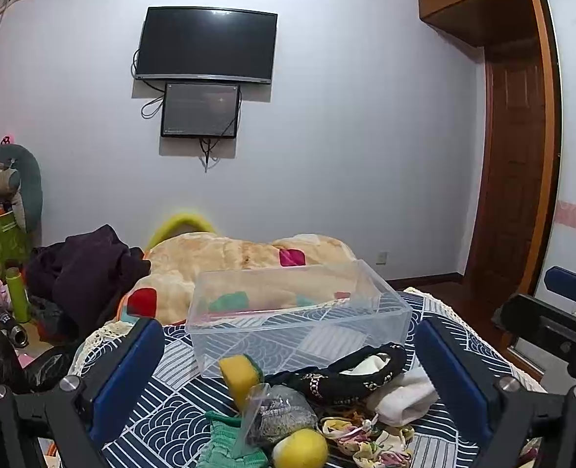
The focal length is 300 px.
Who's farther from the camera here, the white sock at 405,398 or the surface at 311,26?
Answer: the surface at 311,26
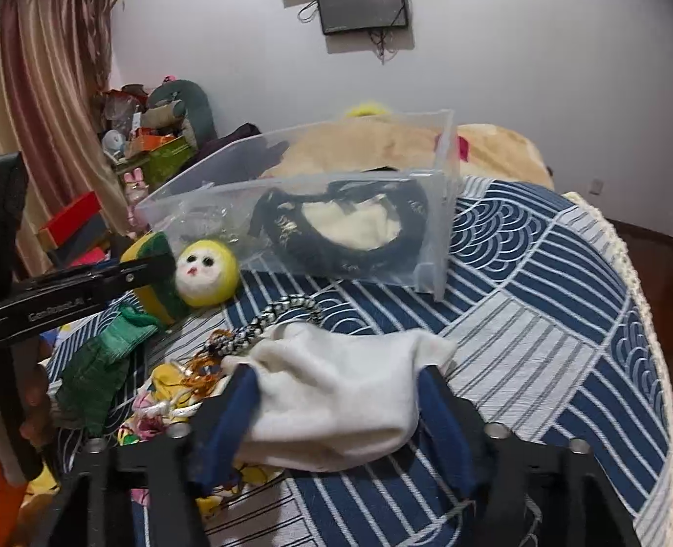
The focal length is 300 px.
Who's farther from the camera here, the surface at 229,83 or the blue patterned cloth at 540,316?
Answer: the surface at 229,83
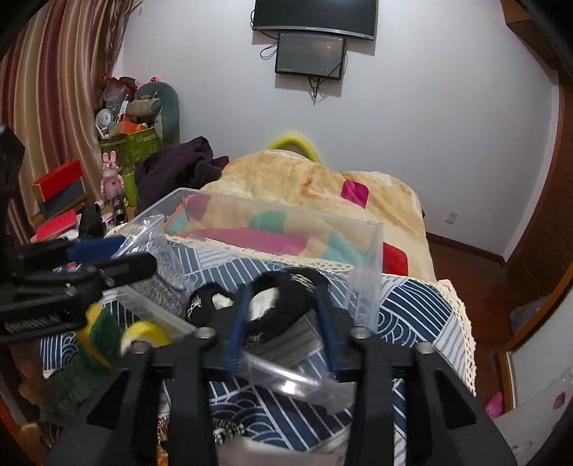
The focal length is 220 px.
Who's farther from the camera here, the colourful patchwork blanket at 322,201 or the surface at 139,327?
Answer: the colourful patchwork blanket at 322,201
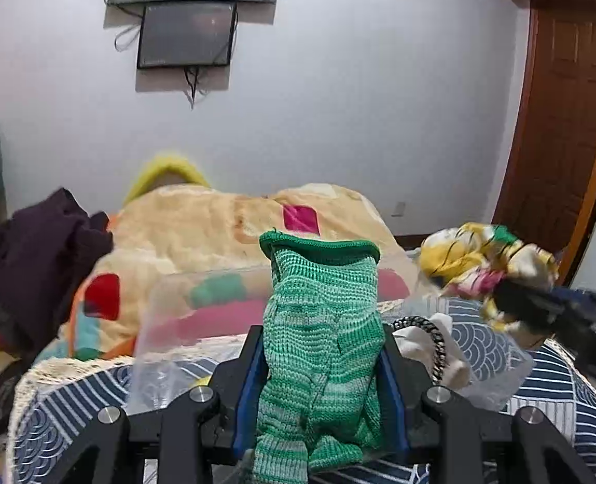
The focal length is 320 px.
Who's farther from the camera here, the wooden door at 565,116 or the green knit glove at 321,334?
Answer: the wooden door
